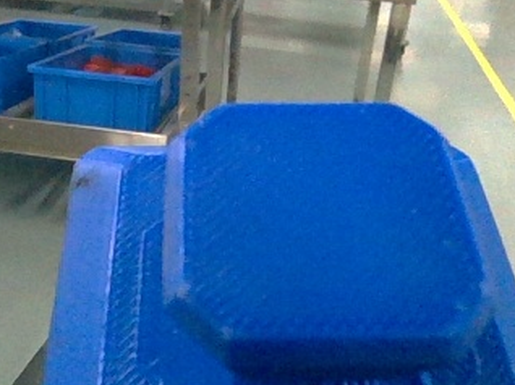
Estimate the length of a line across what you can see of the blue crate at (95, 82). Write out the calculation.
Physical size ≈ 41.2 cm
Edges: (35, 76), (177, 92)
Size in the image = sqrt((177 - 35)^2 + (92 - 76)^2) = 143 px
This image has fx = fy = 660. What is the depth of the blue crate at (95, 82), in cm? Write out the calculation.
Distance from the camera = focal length * physical size / size in the image = 660 * 41.2 / 143 = 190.2 cm
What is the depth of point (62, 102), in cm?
179.7
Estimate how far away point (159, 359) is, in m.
0.07
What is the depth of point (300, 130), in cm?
6.7
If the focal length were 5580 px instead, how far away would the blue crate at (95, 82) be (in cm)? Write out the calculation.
Distance from the camera = focal length * physical size / size in the image = 5580 * 41.2 / 143 = 1607.7 cm
